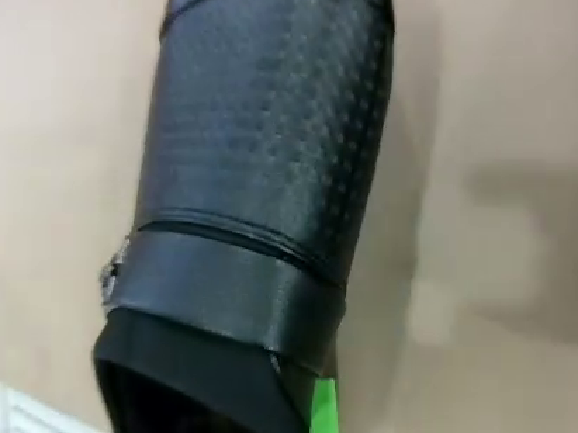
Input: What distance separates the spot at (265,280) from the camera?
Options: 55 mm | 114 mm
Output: 114 mm
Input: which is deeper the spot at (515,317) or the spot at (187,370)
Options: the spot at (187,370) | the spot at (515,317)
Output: the spot at (515,317)
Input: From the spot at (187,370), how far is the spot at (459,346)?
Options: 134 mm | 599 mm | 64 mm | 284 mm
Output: 134 mm
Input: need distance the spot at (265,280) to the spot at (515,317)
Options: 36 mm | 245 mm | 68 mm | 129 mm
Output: 129 mm
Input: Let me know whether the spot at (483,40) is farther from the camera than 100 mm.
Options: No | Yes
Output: Yes
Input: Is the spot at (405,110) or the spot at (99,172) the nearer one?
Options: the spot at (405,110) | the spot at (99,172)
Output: the spot at (405,110)
